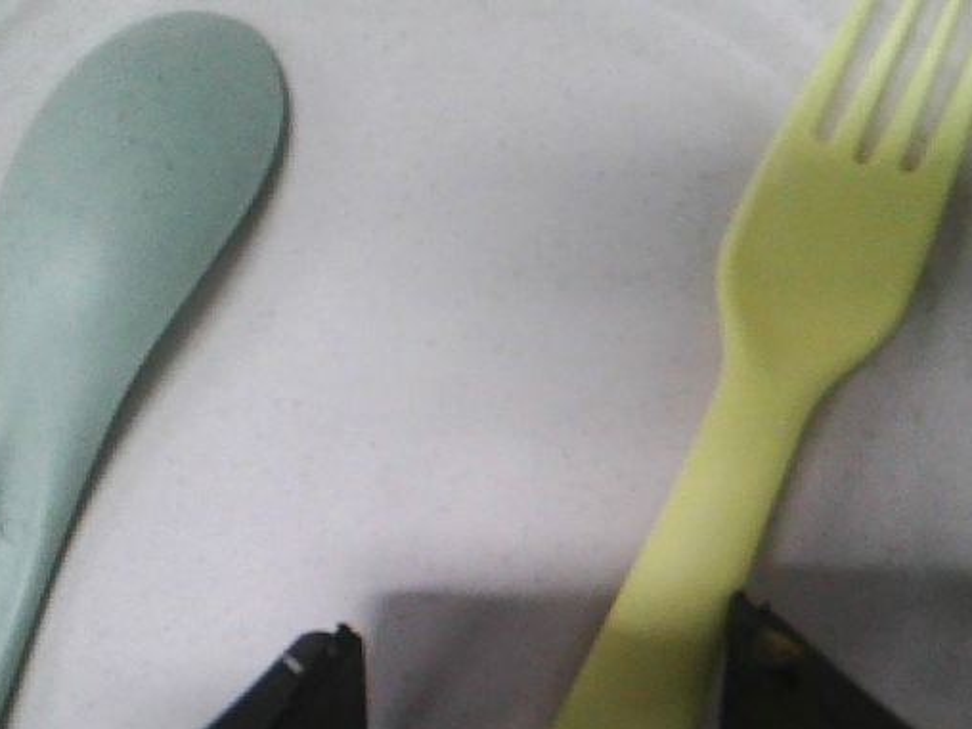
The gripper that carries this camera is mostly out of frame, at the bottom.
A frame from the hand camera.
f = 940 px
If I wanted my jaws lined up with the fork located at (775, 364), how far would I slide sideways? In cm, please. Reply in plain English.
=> The sideways correction needed to align the end effector with the fork located at (775, 364) is 3.0 centimetres right.
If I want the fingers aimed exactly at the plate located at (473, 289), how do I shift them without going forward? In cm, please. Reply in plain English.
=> Relative to where the gripper currently aims, the plate located at (473, 289) lies 1.0 centimetres left and 4.2 centimetres up.
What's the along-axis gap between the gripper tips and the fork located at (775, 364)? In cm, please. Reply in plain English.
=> Along the gripper's pointing direction, the fork located at (775, 364) lies ahead of the fingertips by 2.2 centimetres.
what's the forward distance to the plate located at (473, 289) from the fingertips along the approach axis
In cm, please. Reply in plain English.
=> Moving straight along its axis, the tool tip reaches the level of the plate located at (473, 289) after 4.0 centimetres.
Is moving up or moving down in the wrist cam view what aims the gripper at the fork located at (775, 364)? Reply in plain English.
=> For the fingers to point right at the fork located at (775, 364), the wrist-cam view says move up.
